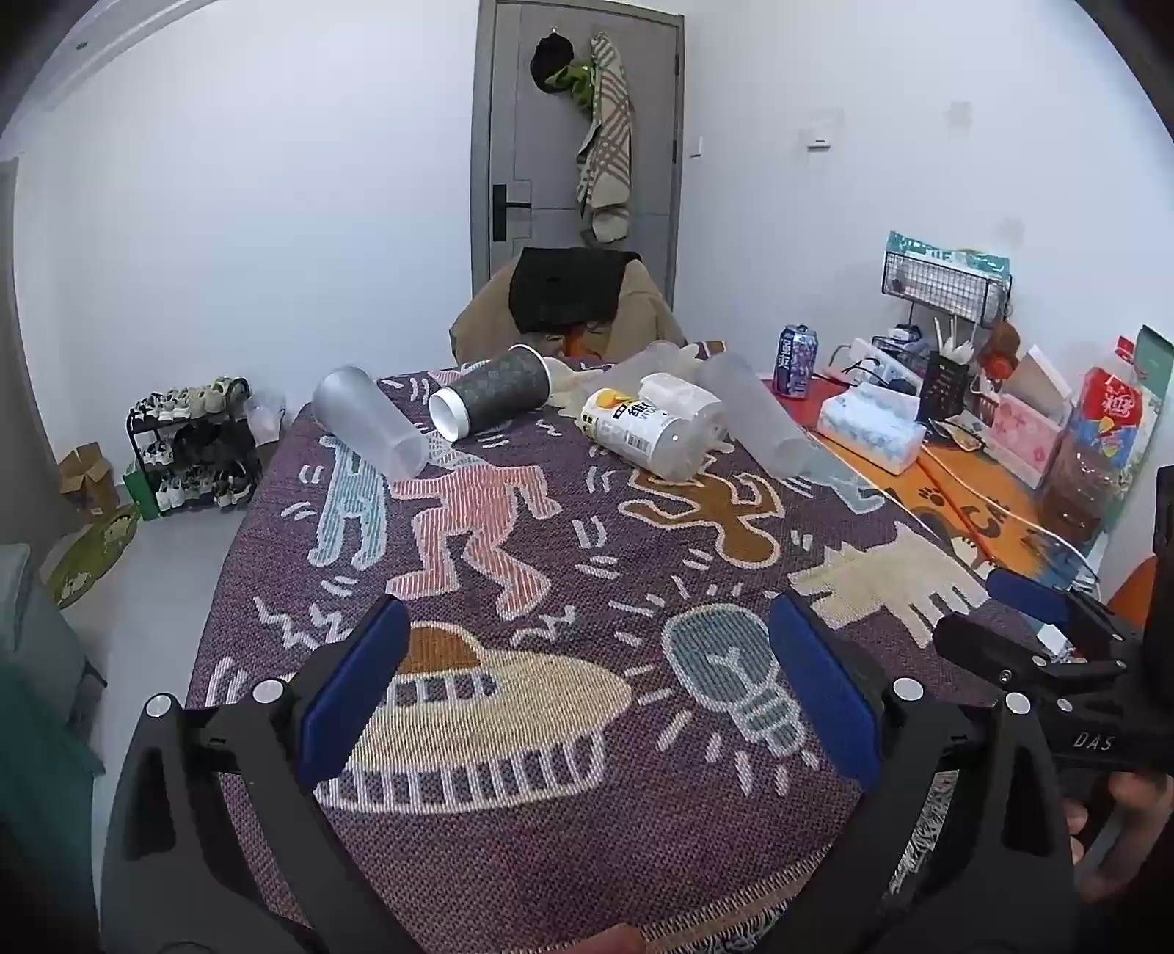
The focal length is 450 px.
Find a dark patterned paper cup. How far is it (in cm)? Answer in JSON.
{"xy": [494, 401], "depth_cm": 50.8}
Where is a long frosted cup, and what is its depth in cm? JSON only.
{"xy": [756, 424], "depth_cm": 48.0}
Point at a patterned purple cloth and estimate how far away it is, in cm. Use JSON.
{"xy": [514, 830], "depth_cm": 17.4}
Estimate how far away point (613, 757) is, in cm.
21.6
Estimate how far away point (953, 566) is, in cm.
32.7
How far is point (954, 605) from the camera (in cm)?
29.3
